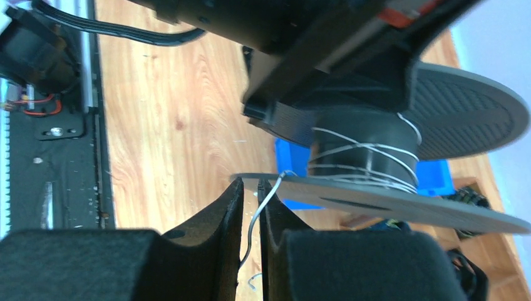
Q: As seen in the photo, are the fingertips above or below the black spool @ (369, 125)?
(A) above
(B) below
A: (B) below
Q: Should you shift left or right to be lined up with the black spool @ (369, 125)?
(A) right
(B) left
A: (A) right
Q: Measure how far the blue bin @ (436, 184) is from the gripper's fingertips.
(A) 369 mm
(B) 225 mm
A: (A) 369 mm
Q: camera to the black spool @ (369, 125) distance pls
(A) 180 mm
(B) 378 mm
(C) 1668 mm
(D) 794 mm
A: (A) 180 mm
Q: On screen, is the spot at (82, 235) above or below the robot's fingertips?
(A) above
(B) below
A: (B) below
